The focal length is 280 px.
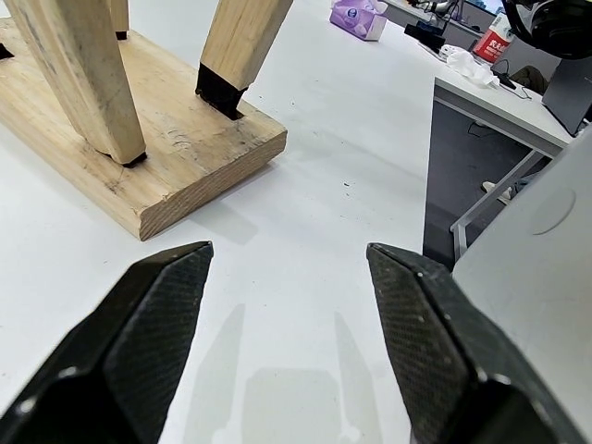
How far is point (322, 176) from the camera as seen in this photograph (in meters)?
0.260

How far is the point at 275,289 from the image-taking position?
16.7cm

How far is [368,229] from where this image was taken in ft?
0.756

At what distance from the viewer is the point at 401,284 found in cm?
7.3

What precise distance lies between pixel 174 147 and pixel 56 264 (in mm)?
94

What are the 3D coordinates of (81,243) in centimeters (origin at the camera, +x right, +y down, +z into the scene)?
(-11.2, 0.4, 14.7)

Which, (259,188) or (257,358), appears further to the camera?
(259,188)

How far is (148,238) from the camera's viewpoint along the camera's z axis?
16.2 centimetres

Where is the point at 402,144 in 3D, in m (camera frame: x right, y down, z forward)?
(0.137, -0.118, 0.360)

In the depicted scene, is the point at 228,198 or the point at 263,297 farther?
the point at 228,198

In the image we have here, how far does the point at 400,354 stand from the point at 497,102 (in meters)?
0.902

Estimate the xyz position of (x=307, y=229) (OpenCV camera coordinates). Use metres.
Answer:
(0.009, -0.005, 0.209)

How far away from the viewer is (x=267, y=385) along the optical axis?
0.434 ft

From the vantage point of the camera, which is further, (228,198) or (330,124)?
(330,124)

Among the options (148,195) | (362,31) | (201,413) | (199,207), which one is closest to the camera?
(201,413)

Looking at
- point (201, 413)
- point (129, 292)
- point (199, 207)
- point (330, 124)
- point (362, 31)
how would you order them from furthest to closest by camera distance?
point (362, 31) → point (330, 124) → point (199, 207) → point (201, 413) → point (129, 292)

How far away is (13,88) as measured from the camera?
172mm

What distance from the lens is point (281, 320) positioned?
0.510 feet

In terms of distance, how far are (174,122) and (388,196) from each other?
0.636 ft

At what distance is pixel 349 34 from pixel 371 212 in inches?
27.09

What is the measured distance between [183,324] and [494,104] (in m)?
0.892

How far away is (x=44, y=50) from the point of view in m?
0.112

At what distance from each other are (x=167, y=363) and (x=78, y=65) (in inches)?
4.74
